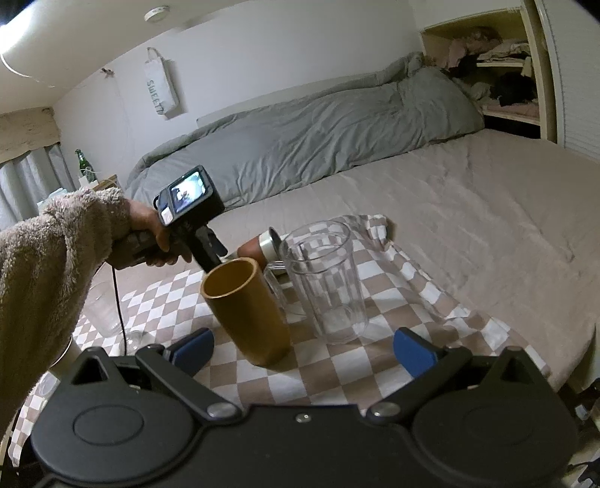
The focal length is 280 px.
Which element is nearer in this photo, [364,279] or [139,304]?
[364,279]

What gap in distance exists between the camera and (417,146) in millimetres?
1080

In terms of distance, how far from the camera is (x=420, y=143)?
1075mm

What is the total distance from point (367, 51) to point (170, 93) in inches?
41.80

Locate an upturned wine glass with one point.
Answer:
[107, 312]

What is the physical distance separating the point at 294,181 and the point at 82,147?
4.218ft

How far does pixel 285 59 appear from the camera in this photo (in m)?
1.171

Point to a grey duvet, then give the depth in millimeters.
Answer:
[319,128], 1128 millimeters

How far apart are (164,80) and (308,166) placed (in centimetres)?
85.1

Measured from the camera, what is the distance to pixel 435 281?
0.460 metres

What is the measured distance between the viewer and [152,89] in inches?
40.26

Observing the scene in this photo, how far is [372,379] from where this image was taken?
296 millimetres

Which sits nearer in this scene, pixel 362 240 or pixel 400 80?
pixel 362 240

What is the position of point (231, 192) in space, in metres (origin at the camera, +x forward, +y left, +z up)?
(1.066, 0.295, 0.271)

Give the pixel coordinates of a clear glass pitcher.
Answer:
[324, 282]

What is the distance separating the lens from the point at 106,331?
37.3 centimetres

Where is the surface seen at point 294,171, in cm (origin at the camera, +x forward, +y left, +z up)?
(108.4, 4.5, 35.5)

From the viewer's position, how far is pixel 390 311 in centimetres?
34.3

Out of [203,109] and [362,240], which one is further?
[203,109]

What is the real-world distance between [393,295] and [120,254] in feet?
1.211

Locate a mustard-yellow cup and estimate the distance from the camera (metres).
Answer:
[246,308], 0.282 metres
